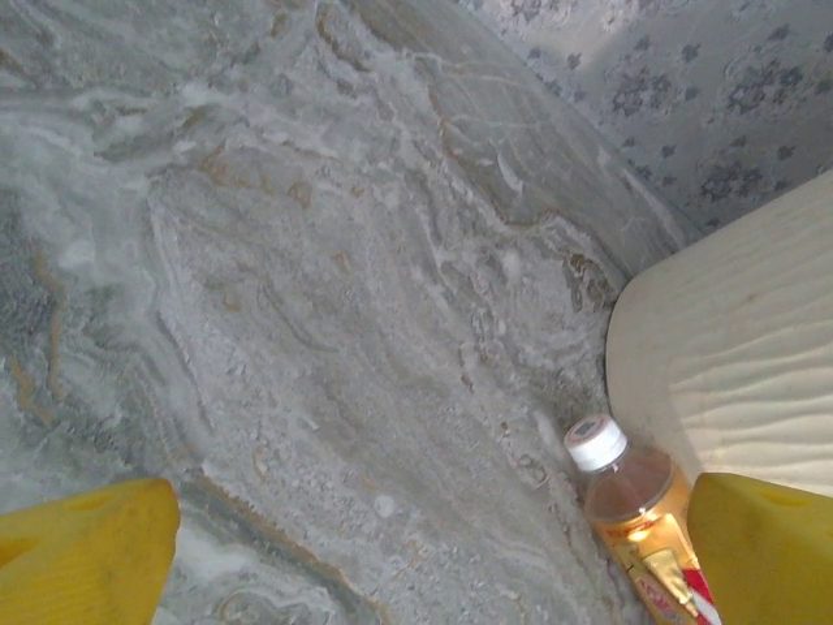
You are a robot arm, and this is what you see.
Could you estimate how far the orange-labelled bottle at column 638, row 501 is from the fingertips of the gripper? Roughly is fine. Roughly 209 mm
